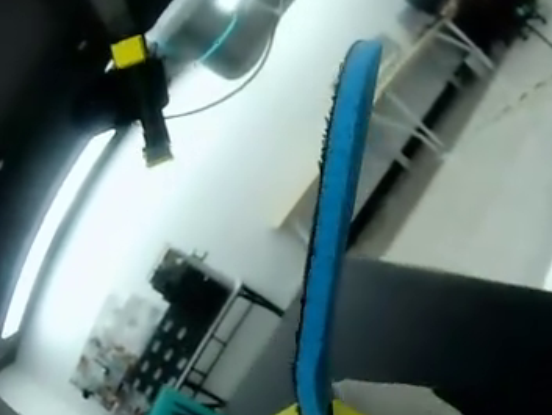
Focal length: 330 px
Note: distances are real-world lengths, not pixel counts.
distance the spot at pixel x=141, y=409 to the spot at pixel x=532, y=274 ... 322 centimeters
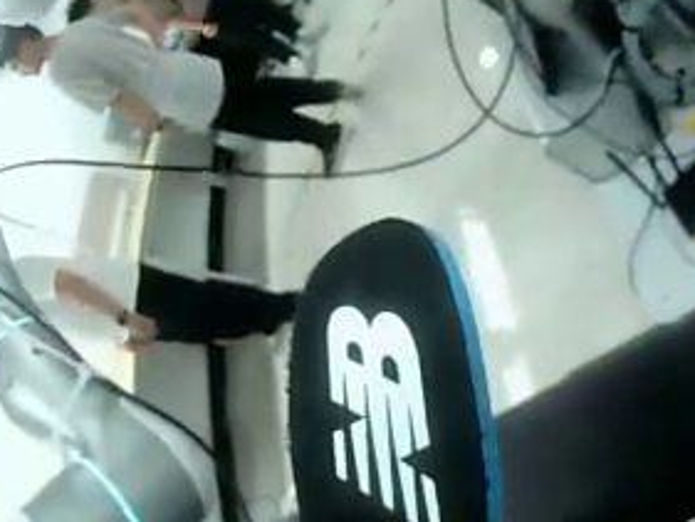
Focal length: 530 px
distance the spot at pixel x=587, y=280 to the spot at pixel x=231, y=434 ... 259 centimeters
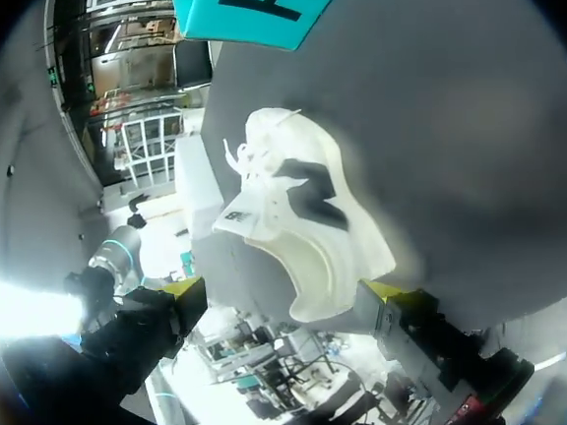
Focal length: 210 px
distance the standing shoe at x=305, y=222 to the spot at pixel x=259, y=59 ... 31 centimeters
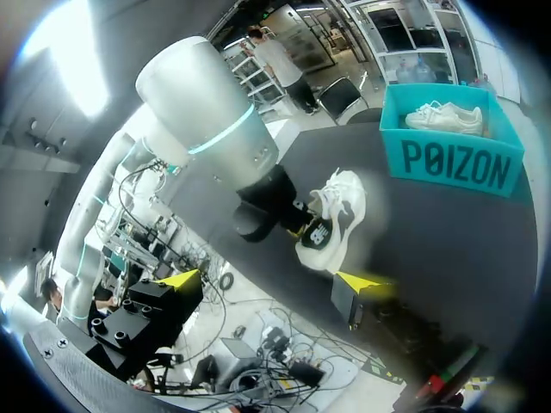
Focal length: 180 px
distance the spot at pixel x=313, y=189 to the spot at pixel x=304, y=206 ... 31 centimeters
